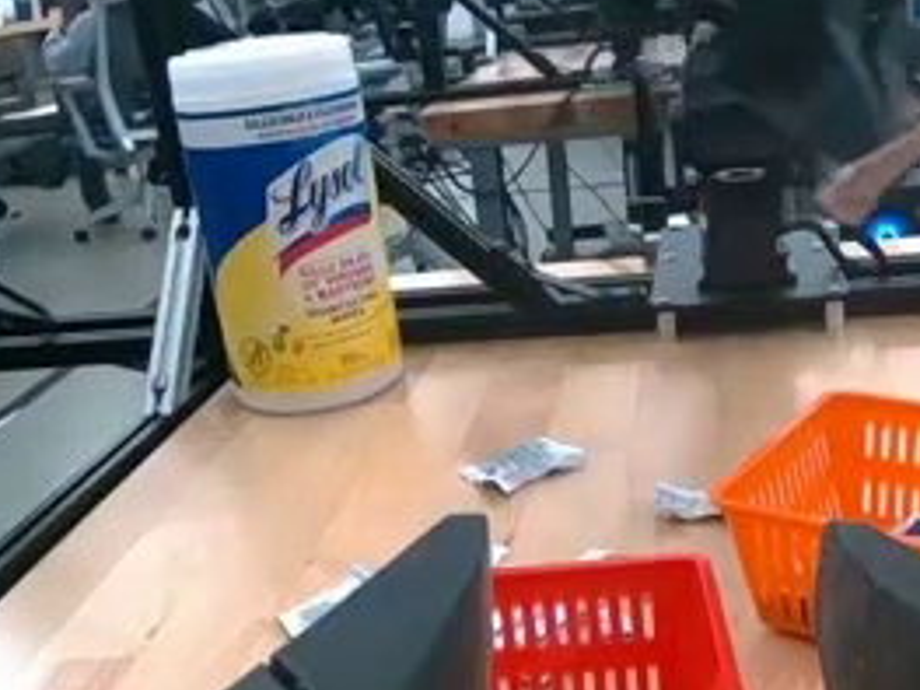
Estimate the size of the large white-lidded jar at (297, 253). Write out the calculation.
True size ≈ 22.5 cm
Opposite edges: (256, 36), (327, 408)
Apparent size = √((327 - 256)² + (408 - 36)²) = 379 px
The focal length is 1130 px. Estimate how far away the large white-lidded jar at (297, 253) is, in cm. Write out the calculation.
Depth = focal length × true size / apparent size = 1130 × 22.5 / 379 = 67.1 cm
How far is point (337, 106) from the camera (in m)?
0.666
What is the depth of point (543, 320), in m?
0.818
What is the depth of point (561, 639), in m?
0.378
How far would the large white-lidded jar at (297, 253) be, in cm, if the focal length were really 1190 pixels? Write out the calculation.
Depth = focal length × true size / apparent size = 1190 × 22.5 / 379 = 70.6 cm
